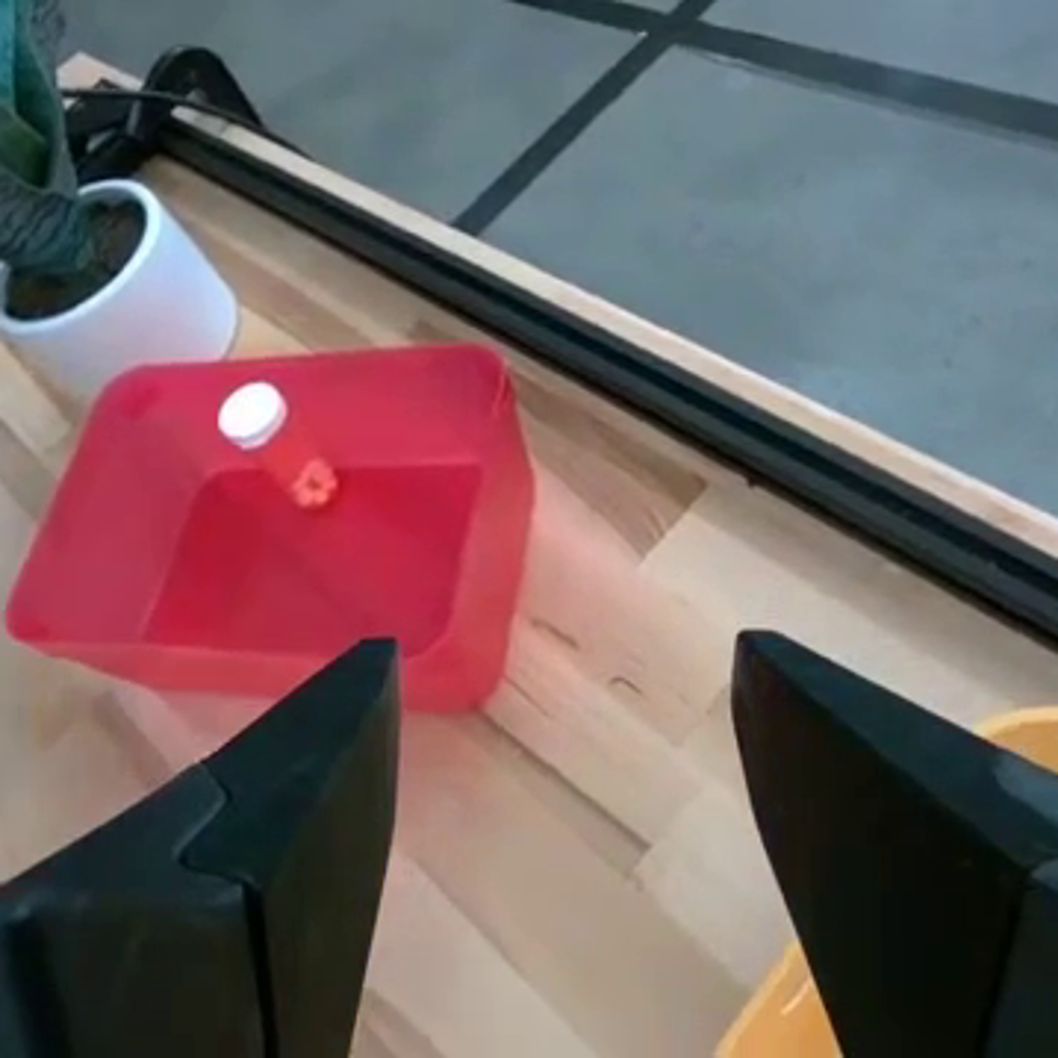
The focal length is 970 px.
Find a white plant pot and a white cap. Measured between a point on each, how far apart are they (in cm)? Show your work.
White plant pot: pixel (157, 316), depth ≈ 45.3 cm
White cap: pixel (254, 405), depth ≈ 37.6 cm
Difference in the image plane ≈ 8.3 cm
Depth difference = 45.3 − 37.6 = 7.7 cm
Straight-line distance = √(difference in the image plane² + depth difference²) = √(8.3² + 7.7²) = 11.3 cm
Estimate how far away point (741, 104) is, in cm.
167.1
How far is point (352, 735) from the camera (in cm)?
8.1
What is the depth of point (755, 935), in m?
0.28
